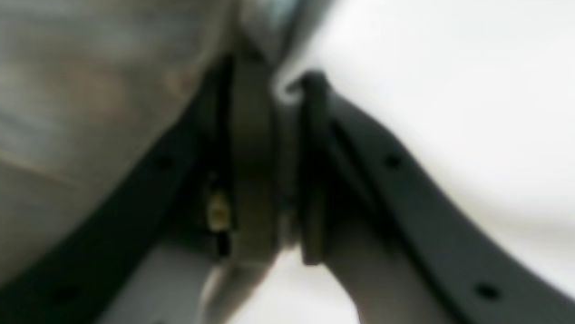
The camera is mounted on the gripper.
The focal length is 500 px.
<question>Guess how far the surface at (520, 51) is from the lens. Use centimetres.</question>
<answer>10.1 centimetres</answer>
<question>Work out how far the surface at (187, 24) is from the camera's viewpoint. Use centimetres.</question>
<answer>11.4 centimetres</answer>
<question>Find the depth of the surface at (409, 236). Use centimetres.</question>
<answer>6.9 centimetres</answer>
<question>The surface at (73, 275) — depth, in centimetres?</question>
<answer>6.1 centimetres</answer>
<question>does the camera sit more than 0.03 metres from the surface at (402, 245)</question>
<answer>yes</answer>
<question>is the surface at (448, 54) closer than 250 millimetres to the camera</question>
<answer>yes</answer>
